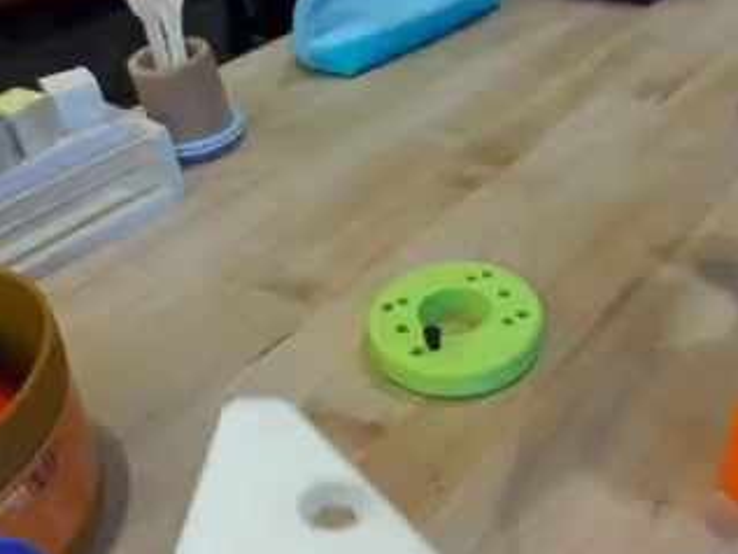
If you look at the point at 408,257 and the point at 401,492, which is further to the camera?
the point at 408,257

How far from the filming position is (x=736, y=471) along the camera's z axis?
1.069ft

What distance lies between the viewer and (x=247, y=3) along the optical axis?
2.89 metres

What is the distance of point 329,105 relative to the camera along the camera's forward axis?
67.4 cm

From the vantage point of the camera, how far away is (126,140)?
56.0cm

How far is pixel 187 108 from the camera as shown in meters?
0.60

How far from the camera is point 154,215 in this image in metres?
0.57

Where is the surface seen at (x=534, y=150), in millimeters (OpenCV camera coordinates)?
(115, -88, 583)

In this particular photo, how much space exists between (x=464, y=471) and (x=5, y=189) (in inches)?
12.96

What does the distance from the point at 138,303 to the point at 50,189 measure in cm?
10.3

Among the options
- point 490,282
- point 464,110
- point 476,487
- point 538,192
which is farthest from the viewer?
point 464,110

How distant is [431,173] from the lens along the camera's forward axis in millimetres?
575

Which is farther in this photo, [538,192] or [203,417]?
[538,192]

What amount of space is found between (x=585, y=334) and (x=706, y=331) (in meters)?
0.06

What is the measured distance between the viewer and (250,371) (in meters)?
0.44

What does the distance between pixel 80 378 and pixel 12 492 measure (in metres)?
0.15

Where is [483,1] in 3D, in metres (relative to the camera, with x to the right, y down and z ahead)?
(0.106, -0.254, 0.782)

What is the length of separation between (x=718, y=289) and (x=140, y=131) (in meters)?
0.37

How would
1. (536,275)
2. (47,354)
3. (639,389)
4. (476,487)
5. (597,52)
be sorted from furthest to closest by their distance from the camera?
1. (597,52)
2. (536,275)
3. (639,389)
4. (476,487)
5. (47,354)

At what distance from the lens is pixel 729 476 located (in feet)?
1.08

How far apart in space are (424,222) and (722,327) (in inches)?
7.52

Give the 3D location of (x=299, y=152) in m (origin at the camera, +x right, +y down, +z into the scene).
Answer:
(-0.049, -0.090, 0.619)

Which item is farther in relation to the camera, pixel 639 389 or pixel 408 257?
pixel 408 257
